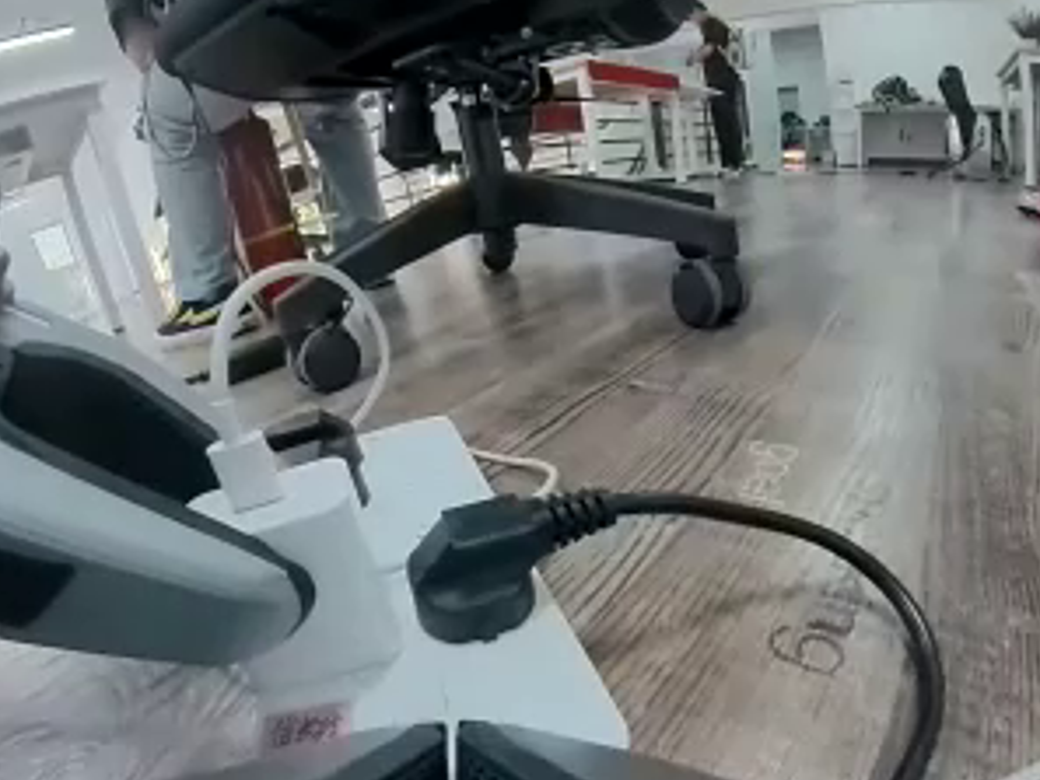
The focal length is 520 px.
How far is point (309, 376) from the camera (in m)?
0.482
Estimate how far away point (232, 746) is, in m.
0.155
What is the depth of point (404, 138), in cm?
63.1
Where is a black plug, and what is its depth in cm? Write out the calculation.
Position in the image: (474, 564)
Edges: (427, 631), (546, 497)
Size in pixels = sqrt((546 - 427)^2 + (631 - 497)^2) = 179 px
Real size: about 4.9 cm
Distance from the camera = focal length * real size / size in pixels = 520 * 4.9 / 179 = 14.2 cm
